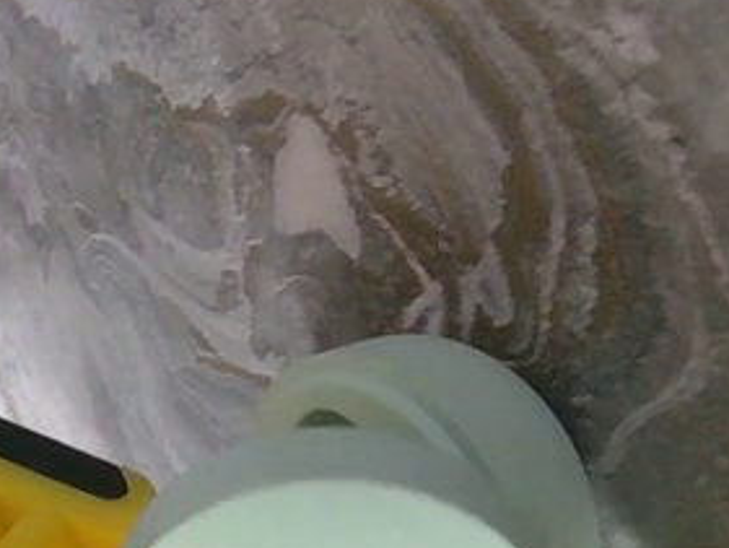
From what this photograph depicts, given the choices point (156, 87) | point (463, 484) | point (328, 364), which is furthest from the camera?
point (156, 87)

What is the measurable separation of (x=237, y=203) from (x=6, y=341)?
168 millimetres

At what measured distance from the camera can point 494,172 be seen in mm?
105

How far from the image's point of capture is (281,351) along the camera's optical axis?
15.2 centimetres

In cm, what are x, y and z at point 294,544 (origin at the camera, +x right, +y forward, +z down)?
(-0.5, 7.8, 2.1)

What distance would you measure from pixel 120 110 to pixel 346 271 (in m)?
0.075

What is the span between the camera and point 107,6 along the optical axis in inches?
7.23

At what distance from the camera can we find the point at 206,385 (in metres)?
0.178

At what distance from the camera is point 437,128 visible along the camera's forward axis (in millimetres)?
111

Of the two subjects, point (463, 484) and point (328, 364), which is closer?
point (463, 484)

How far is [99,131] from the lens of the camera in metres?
0.198

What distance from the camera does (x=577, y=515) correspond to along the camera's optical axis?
98mm

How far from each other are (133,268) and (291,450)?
123 mm

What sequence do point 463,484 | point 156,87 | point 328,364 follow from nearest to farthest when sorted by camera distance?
point 463,484 < point 328,364 < point 156,87

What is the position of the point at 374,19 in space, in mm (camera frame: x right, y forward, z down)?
(1, 117, -29)

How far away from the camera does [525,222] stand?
0.337 feet

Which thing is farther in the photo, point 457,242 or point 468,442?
point 457,242

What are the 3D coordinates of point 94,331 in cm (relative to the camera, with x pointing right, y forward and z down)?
(-6.1, 22.5, 1.3)

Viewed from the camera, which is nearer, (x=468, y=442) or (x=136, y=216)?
(x=468, y=442)

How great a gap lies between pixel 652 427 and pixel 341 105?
5.6 cm

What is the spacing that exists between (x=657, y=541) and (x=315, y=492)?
0.037m

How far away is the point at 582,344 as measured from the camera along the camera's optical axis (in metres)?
0.099
